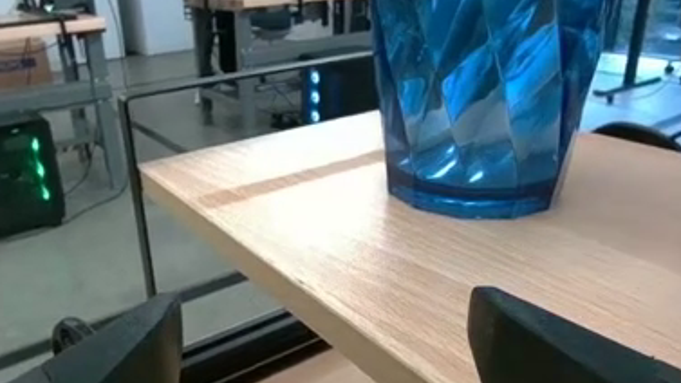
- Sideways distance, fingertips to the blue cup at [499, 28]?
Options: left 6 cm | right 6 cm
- right 6 cm
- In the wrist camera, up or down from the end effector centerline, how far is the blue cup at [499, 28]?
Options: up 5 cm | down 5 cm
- up 5 cm
